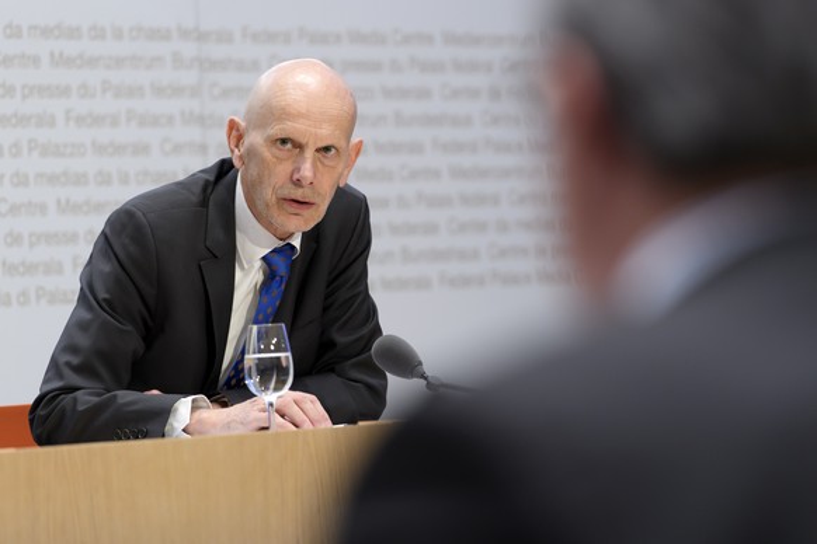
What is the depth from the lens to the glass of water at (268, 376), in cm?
507.0
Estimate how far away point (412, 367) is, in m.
5.14
